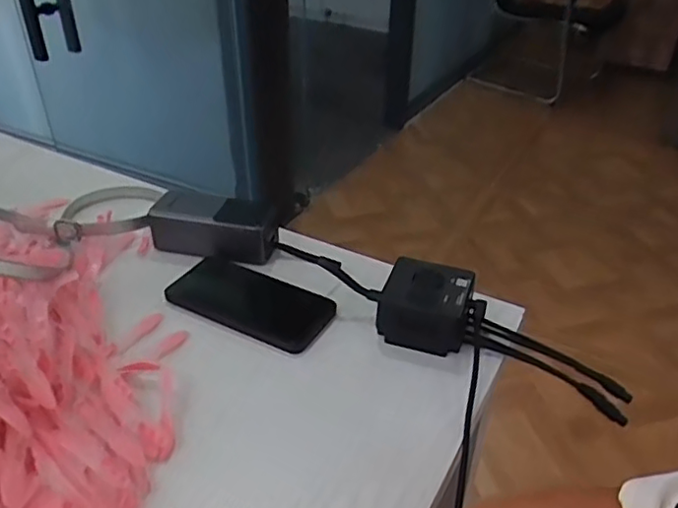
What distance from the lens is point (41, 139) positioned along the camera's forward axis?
2485 millimetres

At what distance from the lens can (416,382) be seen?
53.0 cm

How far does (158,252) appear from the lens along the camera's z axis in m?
0.68

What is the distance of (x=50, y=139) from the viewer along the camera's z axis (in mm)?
2387

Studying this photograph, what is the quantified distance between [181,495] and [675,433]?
1504mm

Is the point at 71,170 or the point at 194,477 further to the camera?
the point at 71,170

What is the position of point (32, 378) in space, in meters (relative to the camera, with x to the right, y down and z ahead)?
(-0.228, 0.093, 0.468)

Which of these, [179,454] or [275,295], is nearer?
[179,454]

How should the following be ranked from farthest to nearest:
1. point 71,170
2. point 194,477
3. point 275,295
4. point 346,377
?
point 71,170 → point 275,295 → point 346,377 → point 194,477

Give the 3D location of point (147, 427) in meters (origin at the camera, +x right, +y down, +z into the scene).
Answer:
(-0.143, 0.130, 0.467)

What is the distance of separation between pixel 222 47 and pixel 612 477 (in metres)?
1.50

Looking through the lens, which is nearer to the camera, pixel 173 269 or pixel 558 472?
pixel 173 269

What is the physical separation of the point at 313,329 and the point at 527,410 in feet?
3.58

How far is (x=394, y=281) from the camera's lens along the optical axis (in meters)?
0.57

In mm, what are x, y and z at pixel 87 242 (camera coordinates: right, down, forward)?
(-267, -12, 666)

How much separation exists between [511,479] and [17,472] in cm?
126.9

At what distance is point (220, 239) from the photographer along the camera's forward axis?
2.169ft

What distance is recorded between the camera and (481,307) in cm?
57.7

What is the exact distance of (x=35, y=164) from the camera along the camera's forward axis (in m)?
0.85

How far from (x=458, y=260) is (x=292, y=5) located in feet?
2.97

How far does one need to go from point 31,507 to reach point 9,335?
136 mm

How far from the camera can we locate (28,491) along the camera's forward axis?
42.2 centimetres

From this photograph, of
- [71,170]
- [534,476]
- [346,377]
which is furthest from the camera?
[534,476]
